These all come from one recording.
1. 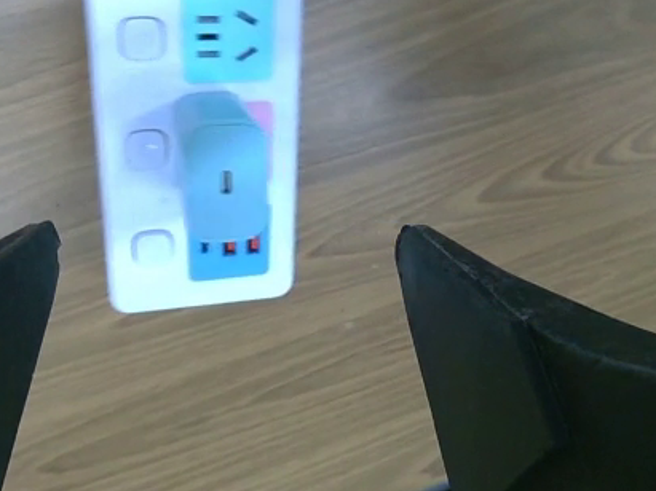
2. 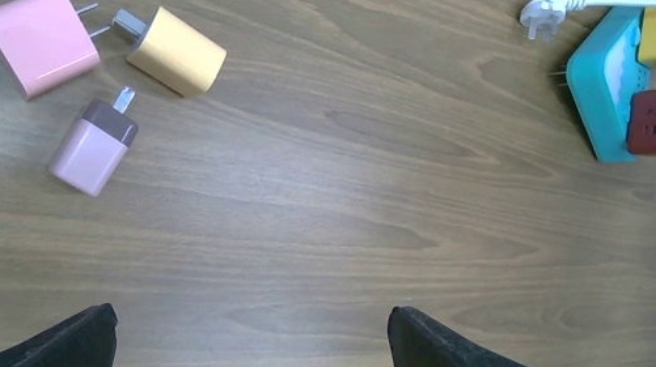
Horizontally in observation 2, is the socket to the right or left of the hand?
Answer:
Right.
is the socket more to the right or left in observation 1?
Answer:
Left.
